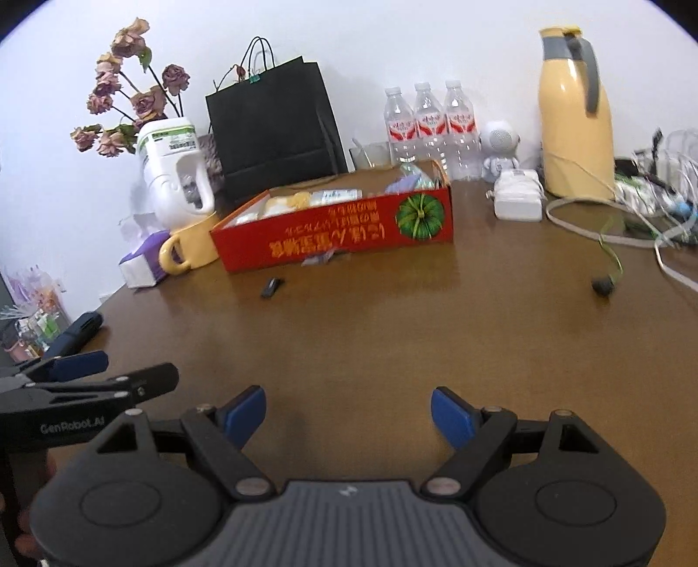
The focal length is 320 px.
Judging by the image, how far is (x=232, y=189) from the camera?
0.655 metres

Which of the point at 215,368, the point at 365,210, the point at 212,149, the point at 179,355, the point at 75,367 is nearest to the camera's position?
the point at 75,367

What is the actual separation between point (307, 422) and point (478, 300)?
175 mm

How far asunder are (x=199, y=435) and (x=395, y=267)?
30.1 centimetres

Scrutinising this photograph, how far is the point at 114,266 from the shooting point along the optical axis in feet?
3.400

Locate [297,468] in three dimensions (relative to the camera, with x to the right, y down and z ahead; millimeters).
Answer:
(-31, 90, 173)

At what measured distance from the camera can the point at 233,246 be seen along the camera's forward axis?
0.423m

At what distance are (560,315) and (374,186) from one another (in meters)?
0.424

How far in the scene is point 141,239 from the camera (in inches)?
20.28

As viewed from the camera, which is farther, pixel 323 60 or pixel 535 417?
pixel 323 60

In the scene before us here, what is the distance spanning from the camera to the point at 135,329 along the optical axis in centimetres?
38.7

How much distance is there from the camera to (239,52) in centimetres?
54.7

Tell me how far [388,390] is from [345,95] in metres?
0.650

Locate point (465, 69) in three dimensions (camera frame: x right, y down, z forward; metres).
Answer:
(0.240, -0.509, 0.501)

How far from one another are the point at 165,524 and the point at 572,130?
597mm

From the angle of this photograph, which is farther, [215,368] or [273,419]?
[215,368]

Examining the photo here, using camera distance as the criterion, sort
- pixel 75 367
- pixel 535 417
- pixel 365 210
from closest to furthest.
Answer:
pixel 535 417
pixel 75 367
pixel 365 210

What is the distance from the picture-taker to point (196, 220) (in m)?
0.493

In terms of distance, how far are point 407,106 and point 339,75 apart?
0.167 meters

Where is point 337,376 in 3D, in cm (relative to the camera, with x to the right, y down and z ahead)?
(-1.0, 4.5, 23.2)

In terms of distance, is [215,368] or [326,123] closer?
[215,368]

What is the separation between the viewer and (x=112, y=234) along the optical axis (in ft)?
3.105

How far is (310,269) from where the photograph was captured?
1.304 feet
